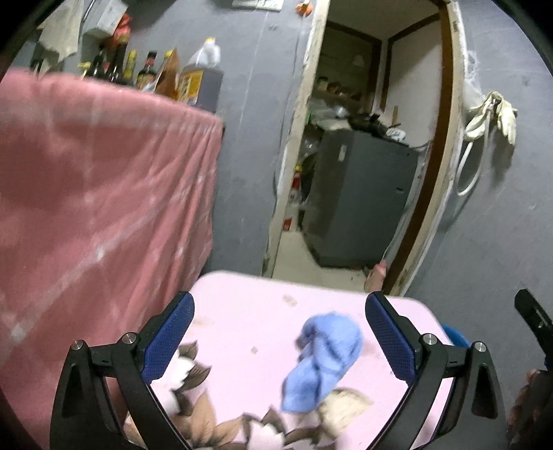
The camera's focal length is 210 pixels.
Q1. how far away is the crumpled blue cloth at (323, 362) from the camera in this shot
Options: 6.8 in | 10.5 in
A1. 6.8 in

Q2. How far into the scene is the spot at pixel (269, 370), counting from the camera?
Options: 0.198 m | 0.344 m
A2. 0.198 m

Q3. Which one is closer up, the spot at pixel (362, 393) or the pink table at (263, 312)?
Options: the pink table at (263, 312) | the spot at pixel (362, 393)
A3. the spot at pixel (362, 393)

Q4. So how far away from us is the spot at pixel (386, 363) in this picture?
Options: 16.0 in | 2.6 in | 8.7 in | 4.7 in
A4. 8.7 in

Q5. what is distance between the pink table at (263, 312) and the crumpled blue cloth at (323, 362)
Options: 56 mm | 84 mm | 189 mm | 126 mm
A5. 126 mm

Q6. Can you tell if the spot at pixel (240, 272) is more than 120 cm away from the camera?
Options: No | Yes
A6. No

